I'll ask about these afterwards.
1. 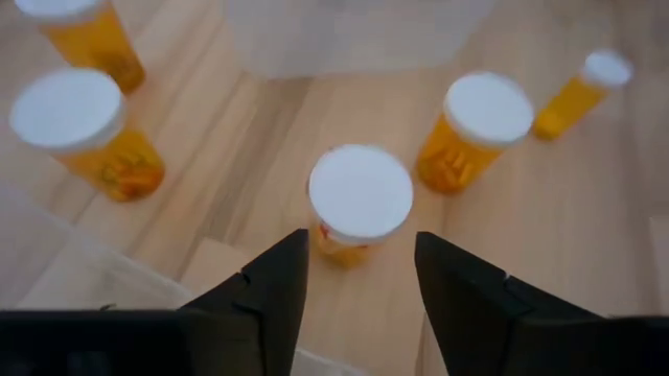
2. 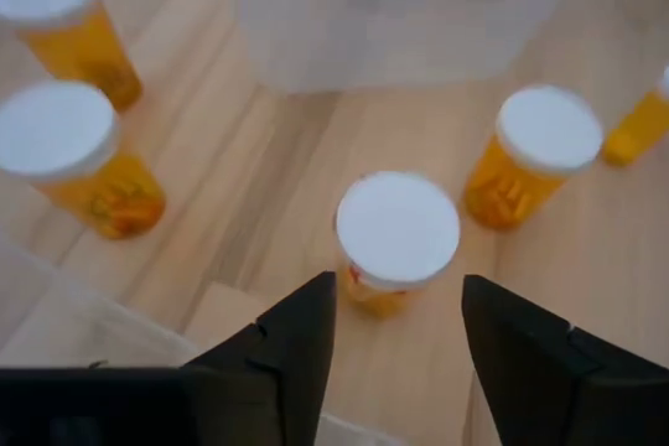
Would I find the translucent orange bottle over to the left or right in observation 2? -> left
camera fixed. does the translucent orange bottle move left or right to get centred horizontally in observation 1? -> right
